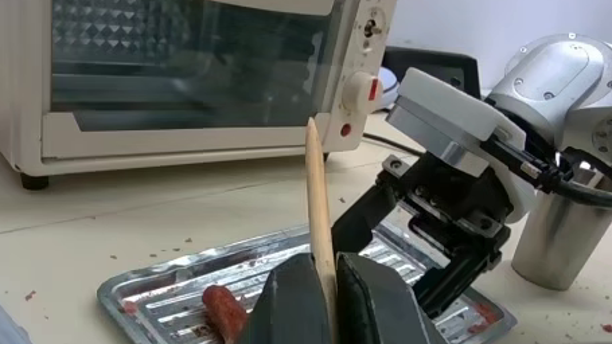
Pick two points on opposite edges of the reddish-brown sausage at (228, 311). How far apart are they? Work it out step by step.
True size ≈ 2.0 cm
Edge pixels: (209, 324), (240, 304)
Apparent size = sqrt((240 - 209)^2 + (324 - 304)^2) = 37 px
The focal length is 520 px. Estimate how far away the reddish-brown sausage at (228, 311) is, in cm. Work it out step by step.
Distance from the camera = focal length * true size / apparent size = 520 * 2.0 / 37 = 28.1 cm
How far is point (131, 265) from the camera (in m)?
0.319
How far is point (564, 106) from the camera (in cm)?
28.1
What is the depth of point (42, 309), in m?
0.268
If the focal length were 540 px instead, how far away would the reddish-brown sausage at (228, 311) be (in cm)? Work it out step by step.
Distance from the camera = focal length * true size / apparent size = 540 * 2.0 / 37 = 29.2 cm
